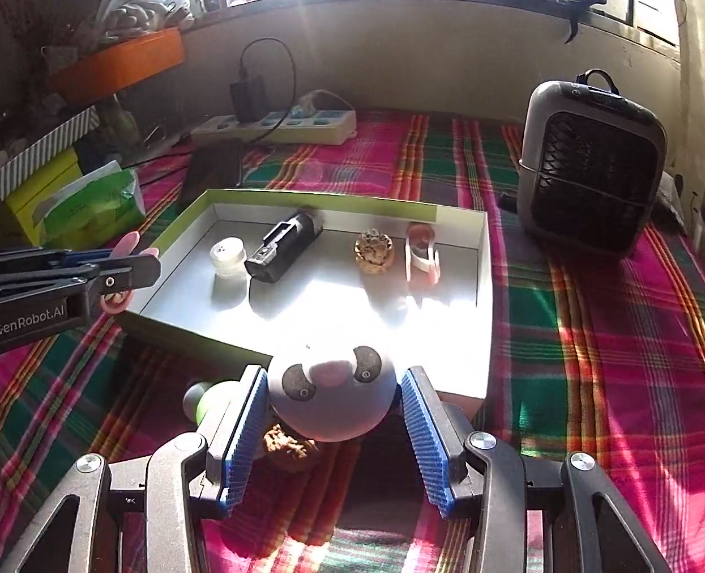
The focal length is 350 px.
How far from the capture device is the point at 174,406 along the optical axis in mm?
181

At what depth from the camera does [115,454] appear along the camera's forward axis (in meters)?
0.156

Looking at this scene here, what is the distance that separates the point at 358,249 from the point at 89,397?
0.220 metres

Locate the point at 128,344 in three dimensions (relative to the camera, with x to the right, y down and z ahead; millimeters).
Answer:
(-163, 43, 215)

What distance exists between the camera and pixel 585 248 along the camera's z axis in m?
0.237

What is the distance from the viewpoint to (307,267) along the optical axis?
0.255m

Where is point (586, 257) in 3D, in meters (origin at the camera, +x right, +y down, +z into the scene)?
(0.199, -0.025, 0.246)

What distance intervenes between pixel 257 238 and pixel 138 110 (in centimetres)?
43.6

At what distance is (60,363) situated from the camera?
20.3 centimetres

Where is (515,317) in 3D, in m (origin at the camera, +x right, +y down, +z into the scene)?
(0.108, 0.020, 0.212)

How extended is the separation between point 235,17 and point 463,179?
493 millimetres

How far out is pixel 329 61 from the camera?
1.595 ft

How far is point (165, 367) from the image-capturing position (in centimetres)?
20.1

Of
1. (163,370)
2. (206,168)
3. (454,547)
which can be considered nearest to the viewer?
(454,547)

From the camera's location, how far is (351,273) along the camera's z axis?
0.812 ft

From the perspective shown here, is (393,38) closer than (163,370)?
No

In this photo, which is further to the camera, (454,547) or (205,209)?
(205,209)

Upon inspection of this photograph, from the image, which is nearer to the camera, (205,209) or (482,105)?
(205,209)

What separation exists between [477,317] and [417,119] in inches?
14.95

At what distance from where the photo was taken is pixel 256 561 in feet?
0.395

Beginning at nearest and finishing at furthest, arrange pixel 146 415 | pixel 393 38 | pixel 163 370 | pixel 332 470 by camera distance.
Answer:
pixel 332 470, pixel 146 415, pixel 163 370, pixel 393 38

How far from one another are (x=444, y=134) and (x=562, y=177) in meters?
0.258

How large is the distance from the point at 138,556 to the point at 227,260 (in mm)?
207
